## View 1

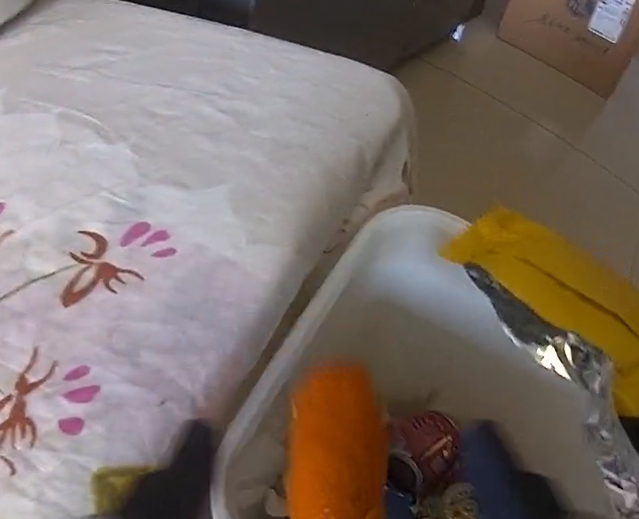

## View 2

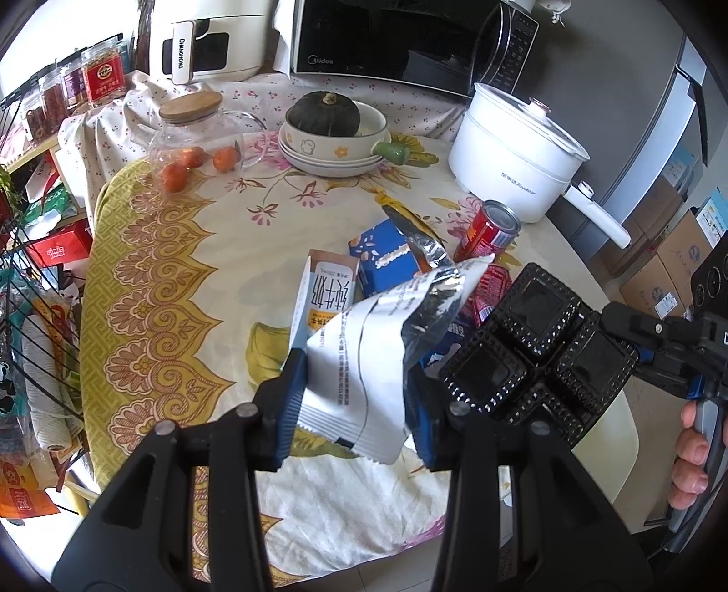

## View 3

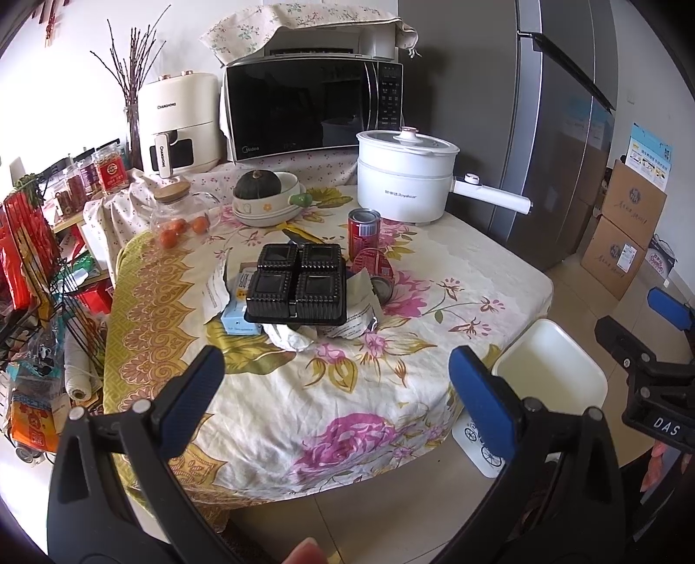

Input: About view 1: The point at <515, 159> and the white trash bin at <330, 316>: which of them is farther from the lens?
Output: the point at <515, 159>
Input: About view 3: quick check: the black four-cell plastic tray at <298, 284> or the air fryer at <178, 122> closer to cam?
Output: the black four-cell plastic tray
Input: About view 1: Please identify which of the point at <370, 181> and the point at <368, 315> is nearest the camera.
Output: the point at <370, 181>
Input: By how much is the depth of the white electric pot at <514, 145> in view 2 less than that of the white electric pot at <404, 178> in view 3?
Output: 17.2 cm
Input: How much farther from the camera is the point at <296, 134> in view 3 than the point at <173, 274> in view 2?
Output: 32.7 cm
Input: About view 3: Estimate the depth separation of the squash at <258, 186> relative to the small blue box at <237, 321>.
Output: around 19.4 cm
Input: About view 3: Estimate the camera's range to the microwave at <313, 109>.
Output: around 54.7 cm
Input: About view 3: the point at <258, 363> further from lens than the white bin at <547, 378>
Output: no
